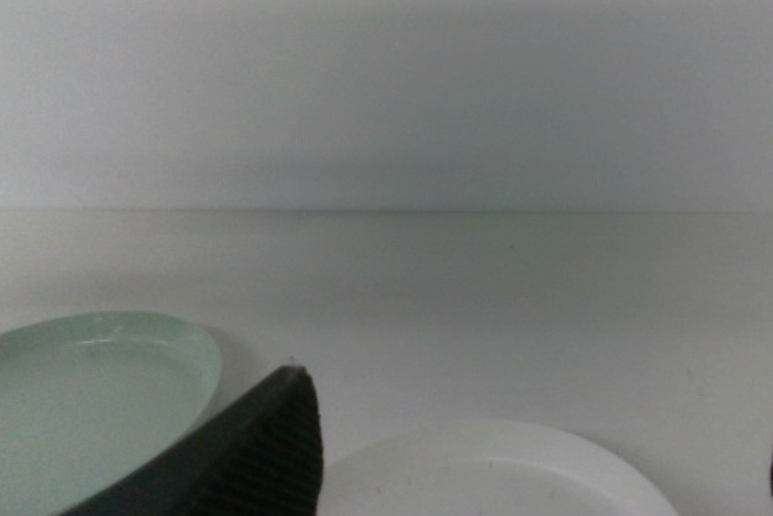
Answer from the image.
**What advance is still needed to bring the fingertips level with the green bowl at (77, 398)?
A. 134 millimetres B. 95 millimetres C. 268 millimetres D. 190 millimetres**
C

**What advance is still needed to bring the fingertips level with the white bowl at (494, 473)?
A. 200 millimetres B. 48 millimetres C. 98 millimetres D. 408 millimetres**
A

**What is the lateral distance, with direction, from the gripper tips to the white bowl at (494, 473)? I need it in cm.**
Left 1.2 centimetres

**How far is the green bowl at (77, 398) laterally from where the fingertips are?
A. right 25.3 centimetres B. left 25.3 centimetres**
B

